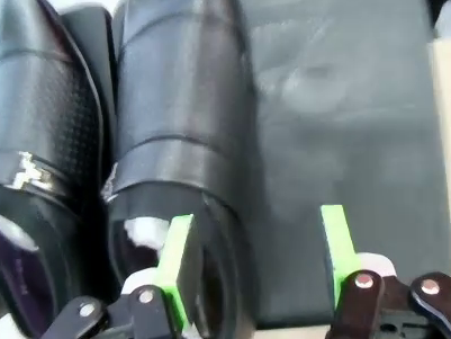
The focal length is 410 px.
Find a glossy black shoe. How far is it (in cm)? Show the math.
Position in the image: (183, 87)
Opposite edges: (116, 151), (244, 151)
Size in pixels = 244 - 116 = 128 px
Actual size ~ 6.9 cm
Depth = focal length * actual size / size in pixels = 410 * 6.9 / 128 = 22.1 cm
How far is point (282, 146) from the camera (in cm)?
26.4
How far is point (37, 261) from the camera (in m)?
0.27
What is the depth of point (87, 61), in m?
0.28
